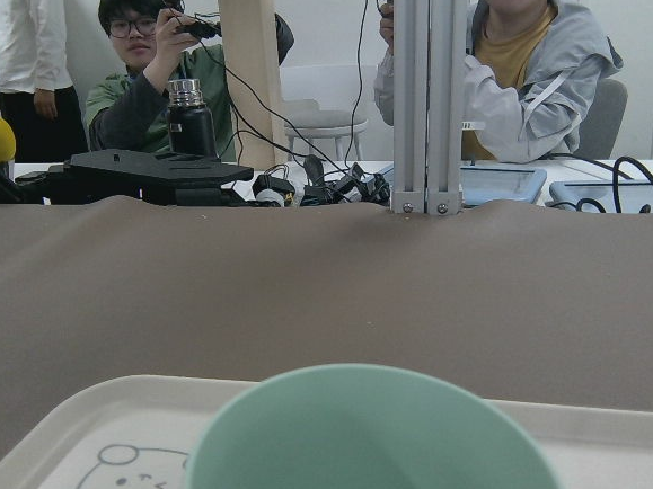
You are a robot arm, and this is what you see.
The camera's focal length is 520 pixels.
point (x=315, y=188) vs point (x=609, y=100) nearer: point (x=315, y=188)
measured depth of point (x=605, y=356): 28.8 cm
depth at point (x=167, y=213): 57.2 cm
